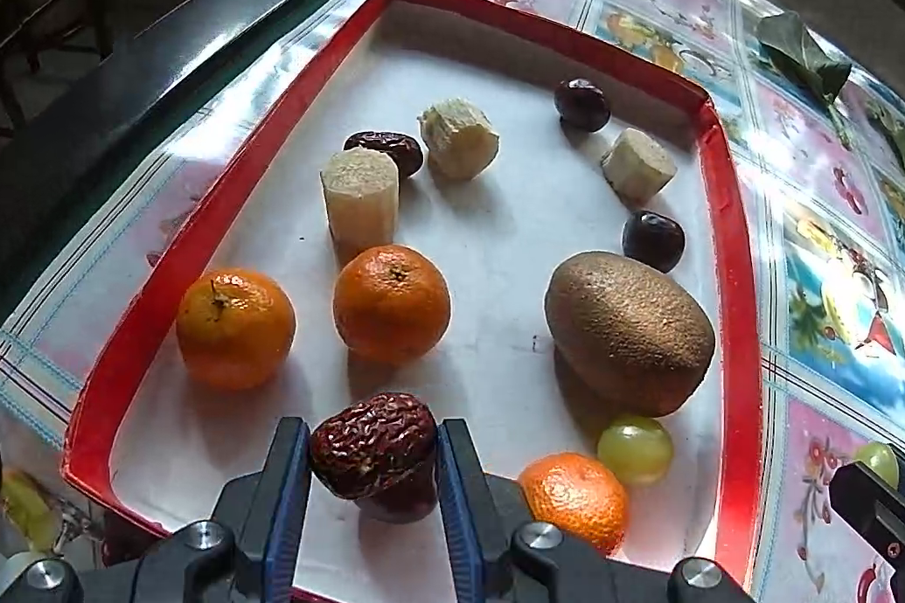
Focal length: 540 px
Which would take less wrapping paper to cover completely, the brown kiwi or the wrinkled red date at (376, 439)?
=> the wrinkled red date
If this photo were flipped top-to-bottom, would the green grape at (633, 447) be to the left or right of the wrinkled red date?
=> right
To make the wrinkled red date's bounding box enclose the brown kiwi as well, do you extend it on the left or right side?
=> right
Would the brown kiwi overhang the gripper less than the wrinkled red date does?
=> no
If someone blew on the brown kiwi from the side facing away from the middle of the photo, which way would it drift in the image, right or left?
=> left
